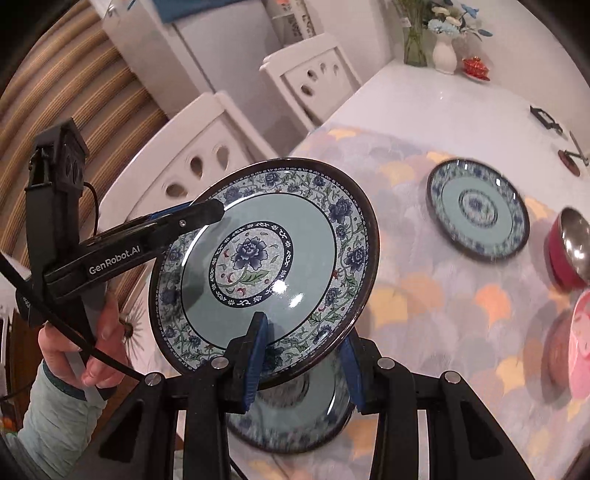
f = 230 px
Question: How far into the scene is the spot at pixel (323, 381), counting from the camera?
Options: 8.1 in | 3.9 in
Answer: 8.1 in

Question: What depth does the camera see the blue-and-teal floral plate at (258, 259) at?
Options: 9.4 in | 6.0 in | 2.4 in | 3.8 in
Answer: 6.0 in

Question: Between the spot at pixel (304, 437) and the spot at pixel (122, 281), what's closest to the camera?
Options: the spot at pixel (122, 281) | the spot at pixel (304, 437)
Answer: the spot at pixel (304, 437)

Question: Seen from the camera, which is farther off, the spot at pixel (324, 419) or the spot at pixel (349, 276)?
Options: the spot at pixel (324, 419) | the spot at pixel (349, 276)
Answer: the spot at pixel (324, 419)

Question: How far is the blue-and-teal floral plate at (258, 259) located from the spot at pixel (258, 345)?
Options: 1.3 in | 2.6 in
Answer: 2.6 in

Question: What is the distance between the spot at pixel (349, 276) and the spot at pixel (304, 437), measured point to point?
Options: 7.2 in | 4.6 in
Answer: 7.2 in

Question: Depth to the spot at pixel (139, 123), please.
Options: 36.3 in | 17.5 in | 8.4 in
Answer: 36.3 in

